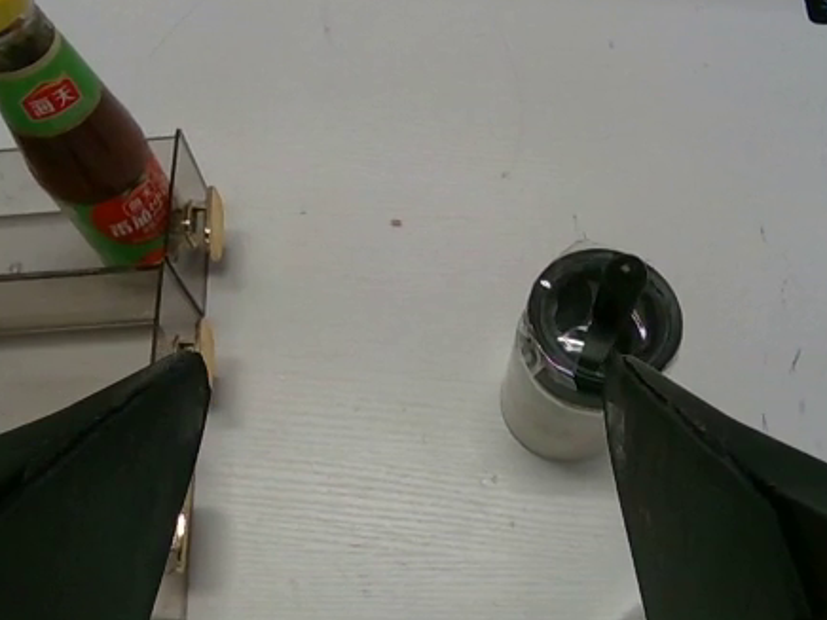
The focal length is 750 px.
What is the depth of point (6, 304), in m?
0.41
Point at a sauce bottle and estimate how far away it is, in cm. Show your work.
Position in the image: (82, 145)
Edges: (15, 137), (96, 76)
Size in the image = √((96 − 15)² + (137 − 76)²) = 101 px
True size ≈ 4.1 cm
Distance = focal length × true size ÷ size in the image = 750 × 4.1 ÷ 101 = 30.4 cm
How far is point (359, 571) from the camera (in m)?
0.35
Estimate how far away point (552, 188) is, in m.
0.45
